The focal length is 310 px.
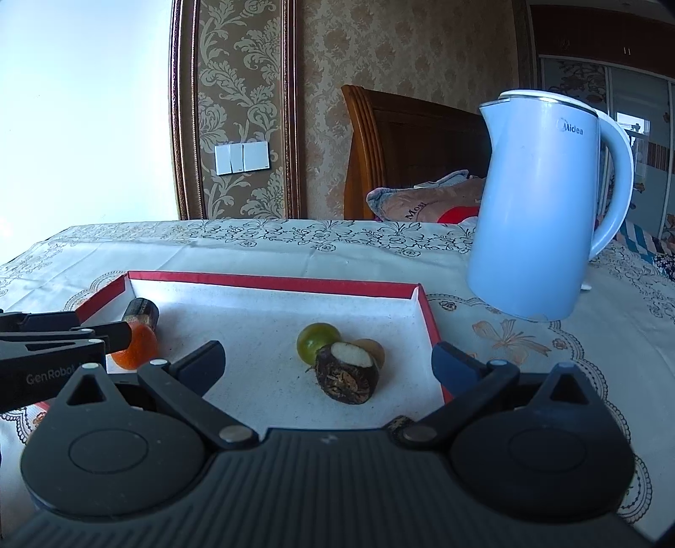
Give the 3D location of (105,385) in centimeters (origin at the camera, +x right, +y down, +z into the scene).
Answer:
(-5.7, 3.1, 6.2)

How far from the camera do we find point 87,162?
676 millimetres

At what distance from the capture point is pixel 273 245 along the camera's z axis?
1.545 ft

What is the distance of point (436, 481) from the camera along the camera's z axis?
0.042m

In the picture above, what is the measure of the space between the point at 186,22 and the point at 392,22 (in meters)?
0.940

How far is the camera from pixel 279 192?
3.378 feet

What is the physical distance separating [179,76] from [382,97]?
31.65 inches

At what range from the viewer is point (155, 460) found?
1.69 inches

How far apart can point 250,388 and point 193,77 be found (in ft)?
2.862

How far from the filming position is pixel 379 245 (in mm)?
469

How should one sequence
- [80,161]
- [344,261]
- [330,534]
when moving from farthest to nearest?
1. [80,161]
2. [344,261]
3. [330,534]

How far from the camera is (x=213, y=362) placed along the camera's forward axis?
0.111 m

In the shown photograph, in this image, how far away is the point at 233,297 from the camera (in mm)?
302

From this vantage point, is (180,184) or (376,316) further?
(180,184)

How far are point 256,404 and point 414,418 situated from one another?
0.348 ft

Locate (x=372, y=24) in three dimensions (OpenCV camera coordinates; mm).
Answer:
(191, -1040, 1050)

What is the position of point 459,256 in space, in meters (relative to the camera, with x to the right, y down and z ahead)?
(0.189, -0.014, 0.425)

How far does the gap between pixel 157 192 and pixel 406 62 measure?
121.6 centimetres

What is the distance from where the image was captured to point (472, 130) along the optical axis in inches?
61.37

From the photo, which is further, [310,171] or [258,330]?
[310,171]

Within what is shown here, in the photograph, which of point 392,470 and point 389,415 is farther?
point 389,415

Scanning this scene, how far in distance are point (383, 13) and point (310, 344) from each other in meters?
1.479

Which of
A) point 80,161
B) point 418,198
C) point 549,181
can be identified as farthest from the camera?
point 418,198
